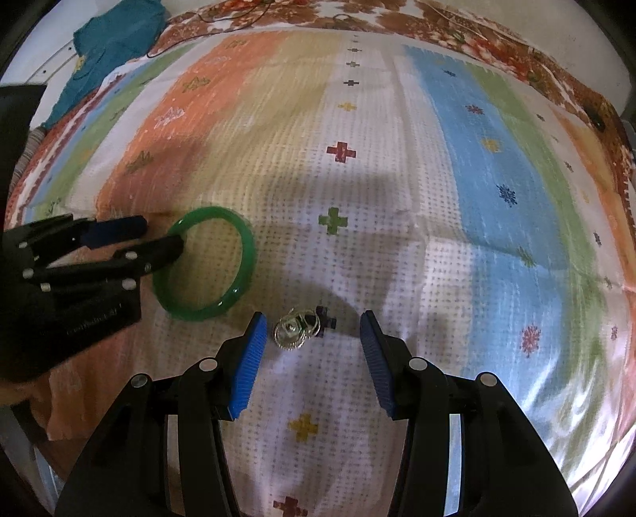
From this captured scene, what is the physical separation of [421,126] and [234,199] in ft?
0.537

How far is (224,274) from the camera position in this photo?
13.3 cm

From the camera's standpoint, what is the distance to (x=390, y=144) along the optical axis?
0.163m

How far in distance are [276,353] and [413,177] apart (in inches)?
5.47

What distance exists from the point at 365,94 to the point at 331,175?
0.384 feet

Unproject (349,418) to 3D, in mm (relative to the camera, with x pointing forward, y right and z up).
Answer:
(102, 16, -78)

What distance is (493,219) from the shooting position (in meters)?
0.141

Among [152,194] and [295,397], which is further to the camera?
[152,194]

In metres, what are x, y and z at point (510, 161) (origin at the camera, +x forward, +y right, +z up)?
(0.167, 0.187, 0.095)

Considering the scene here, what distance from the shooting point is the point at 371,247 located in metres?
0.132

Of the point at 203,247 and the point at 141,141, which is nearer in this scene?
the point at 203,247

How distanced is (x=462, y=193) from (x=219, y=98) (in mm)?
245

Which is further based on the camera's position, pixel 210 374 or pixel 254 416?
pixel 254 416

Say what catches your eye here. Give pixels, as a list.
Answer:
- small silver ring-like jewel (296, 327)

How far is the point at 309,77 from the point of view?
208 millimetres

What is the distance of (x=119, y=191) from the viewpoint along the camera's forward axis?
162 millimetres

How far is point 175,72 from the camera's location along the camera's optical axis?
24.2cm

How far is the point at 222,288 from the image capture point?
0.130 m
